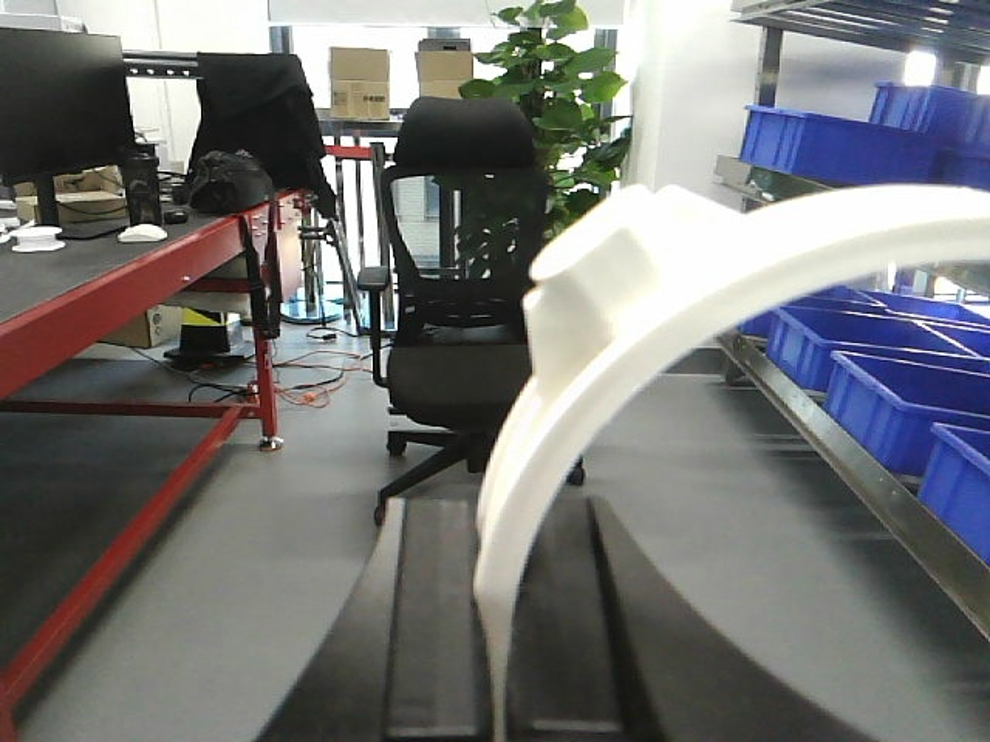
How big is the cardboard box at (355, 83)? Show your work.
True size ~ 23.0 cm
Edge pixels: (331, 83), (387, 83)
Size in pixels = 387 - 331 = 56 px
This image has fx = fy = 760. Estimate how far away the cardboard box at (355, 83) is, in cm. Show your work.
Depth = focal length * true size / size in pixels = 760 * 23.0 / 56 = 312.1 cm
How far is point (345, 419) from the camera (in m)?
2.57
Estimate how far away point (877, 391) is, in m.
1.64
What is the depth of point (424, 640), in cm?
8.0
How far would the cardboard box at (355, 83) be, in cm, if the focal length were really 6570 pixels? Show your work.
Depth = focal length * true size / size in pixels = 6570 * 23.0 / 56 = 2698.4 cm
